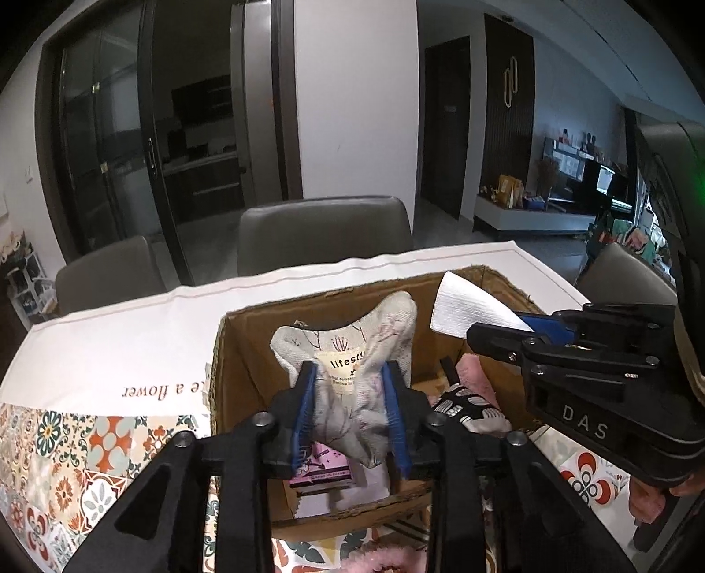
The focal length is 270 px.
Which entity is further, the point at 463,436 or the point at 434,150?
the point at 434,150

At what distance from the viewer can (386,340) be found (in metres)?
0.12

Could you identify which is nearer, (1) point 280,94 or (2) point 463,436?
(2) point 463,436

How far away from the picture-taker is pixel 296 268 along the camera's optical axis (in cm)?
51.0

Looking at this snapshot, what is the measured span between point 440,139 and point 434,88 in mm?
673

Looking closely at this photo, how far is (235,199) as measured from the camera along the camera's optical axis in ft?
9.14

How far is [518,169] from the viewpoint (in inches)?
83.03

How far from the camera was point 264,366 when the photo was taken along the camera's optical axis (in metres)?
0.21

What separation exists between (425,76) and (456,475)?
3.72 metres

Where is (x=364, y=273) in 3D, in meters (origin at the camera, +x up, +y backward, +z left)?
(0.048, -0.497, -0.028)

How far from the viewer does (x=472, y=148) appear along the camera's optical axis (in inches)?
83.38

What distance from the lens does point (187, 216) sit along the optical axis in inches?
107.37

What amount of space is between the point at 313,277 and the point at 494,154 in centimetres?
242.7

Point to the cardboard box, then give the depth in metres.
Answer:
(247, 353), 0.202 metres

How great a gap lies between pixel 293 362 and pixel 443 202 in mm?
3214

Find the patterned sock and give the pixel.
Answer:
[463, 406]

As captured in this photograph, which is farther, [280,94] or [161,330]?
[280,94]

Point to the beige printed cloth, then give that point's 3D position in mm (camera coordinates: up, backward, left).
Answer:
(348,353), at (-27, -134, 0)

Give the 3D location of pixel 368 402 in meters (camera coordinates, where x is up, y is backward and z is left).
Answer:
(-0.045, -0.114, -0.008)

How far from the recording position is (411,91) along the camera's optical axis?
3.227 feet
